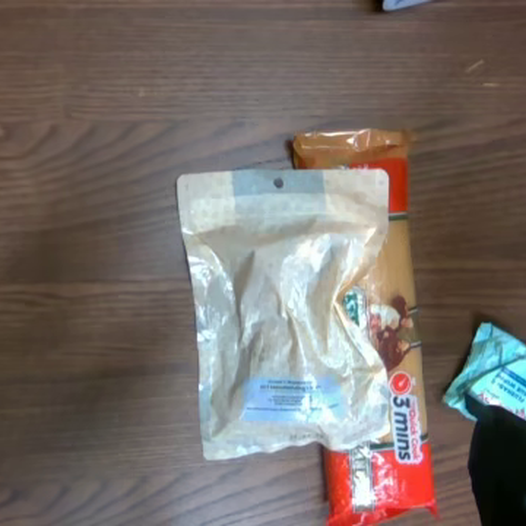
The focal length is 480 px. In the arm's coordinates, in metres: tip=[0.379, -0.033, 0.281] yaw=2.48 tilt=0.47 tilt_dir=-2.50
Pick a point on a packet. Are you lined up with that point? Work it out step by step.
Packet: at (285, 228)
Spot straight below the gripper: (164, 303)
Gap right in the image ≈ 0.088 m
Gap up in the image ≈ 0.060 m
Image right, in the arm's axes = (cos(yaw), sin(yaw)) = (cos(2.48), sin(2.48)) = (-0.789, 0.614)
Image up, in the arm's axes = (-sin(yaw), cos(yaw)) = (-0.614, -0.789)
Move = gap right × image right + gap up × image up = 0.088 × (-0.789, 0.614) + 0.060 × (-0.614, -0.789) = (-0.106, 0.007) m
Target = tip + move = (0.379, -0.033) + (-0.106, 0.007) = (0.273, -0.026) m
Distance to move = √((-0.106)² + 0.007²) = 0.106 m
Lined up (within 0.02 m)? 0.106 ≥ 0.02, so no
